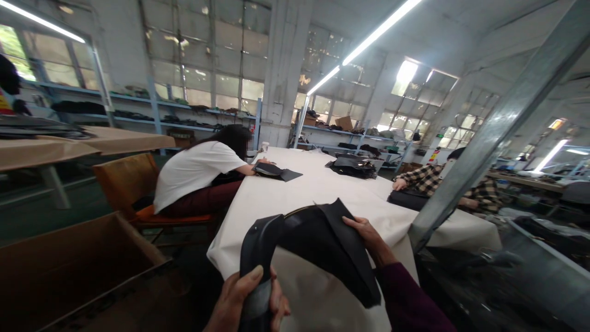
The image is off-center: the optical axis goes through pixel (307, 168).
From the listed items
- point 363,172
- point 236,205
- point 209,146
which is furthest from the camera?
point 363,172

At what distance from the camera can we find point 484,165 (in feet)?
1.23

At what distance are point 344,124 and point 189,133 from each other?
4572 mm

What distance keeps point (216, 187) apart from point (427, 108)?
23.154 feet

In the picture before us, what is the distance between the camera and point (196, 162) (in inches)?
32.31

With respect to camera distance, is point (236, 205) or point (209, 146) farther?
point (209, 146)

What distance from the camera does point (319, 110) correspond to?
4.07m

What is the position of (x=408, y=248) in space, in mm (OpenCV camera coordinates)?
(340, 358, 484)

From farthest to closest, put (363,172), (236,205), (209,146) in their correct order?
(363,172) > (209,146) > (236,205)

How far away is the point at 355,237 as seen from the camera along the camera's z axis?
1.158 ft

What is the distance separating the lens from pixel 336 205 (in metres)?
0.42

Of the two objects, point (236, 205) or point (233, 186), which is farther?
point (233, 186)

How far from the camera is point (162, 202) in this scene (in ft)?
2.64

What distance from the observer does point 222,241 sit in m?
0.39

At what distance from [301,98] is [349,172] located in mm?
3426

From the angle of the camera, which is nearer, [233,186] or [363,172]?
[233,186]

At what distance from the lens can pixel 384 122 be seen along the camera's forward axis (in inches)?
192.85

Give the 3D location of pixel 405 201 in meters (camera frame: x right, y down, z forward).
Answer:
(0.540, 0.237, 0.790)

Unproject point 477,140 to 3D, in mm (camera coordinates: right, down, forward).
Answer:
(451, -100, 379)

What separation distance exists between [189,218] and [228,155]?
22.20 inches

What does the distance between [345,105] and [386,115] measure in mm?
1519

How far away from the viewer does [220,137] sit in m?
0.99

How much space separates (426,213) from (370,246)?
27.6 centimetres
